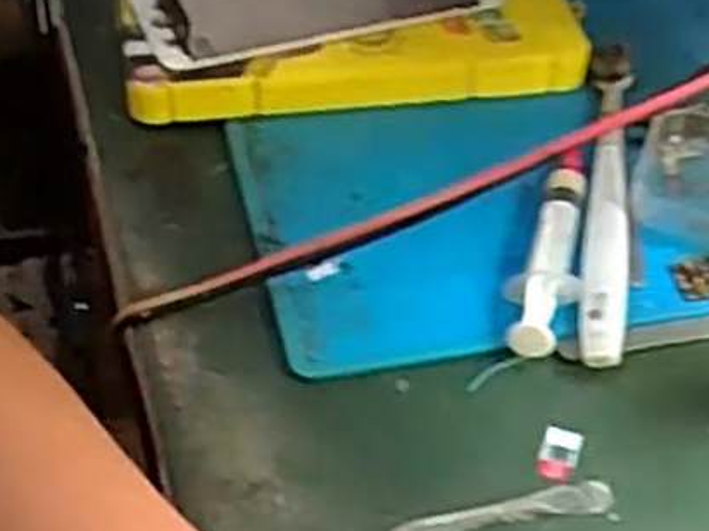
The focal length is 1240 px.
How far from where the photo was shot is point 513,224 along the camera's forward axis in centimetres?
44.6

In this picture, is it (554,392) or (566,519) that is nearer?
(566,519)

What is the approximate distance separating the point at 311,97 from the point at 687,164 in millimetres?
150

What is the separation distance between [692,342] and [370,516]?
13.2cm

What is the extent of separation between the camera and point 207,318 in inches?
16.62

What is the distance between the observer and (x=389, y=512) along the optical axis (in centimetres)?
36.6

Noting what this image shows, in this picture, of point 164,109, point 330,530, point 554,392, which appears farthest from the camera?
point 164,109

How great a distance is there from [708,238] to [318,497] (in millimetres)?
177

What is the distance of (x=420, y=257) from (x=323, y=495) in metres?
0.110

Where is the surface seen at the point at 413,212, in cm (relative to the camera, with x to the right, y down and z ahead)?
(1.9, -1.7, 40.6)

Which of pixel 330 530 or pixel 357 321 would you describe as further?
pixel 357 321

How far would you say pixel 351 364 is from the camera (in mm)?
411

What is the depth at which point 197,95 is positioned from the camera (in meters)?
0.492

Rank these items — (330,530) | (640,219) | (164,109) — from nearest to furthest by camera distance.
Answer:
(330,530) → (640,219) → (164,109)

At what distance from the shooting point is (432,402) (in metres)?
0.404

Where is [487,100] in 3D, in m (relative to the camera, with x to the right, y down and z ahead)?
(0.055, -0.068, 0.516)

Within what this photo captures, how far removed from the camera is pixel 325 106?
510mm

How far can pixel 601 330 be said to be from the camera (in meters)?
0.410

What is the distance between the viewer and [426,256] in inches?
17.60

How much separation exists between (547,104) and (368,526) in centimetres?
22.7

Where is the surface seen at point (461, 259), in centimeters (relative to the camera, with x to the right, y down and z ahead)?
(3.8, -0.2, 44.4)

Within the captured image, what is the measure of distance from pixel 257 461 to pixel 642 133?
0.687 ft

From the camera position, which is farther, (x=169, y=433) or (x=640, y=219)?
(x=640, y=219)
